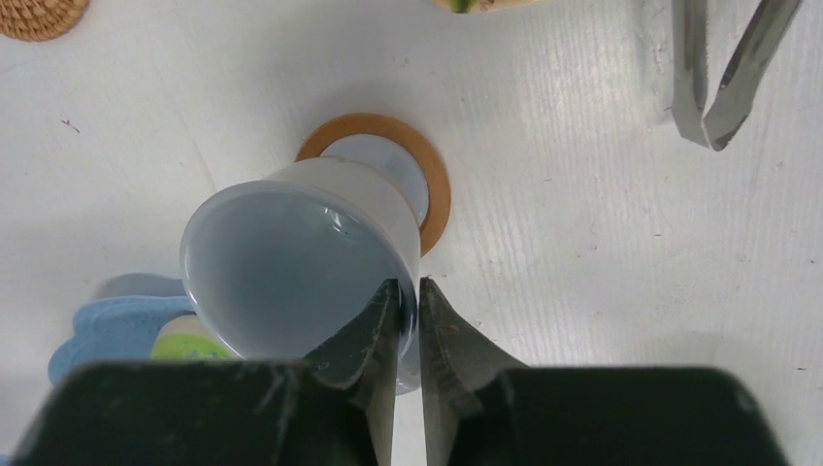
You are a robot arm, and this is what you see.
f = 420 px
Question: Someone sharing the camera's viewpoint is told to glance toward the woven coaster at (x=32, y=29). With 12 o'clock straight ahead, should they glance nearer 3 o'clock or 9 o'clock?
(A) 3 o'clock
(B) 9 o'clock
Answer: (B) 9 o'clock

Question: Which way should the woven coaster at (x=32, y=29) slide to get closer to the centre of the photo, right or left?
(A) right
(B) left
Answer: (A) right

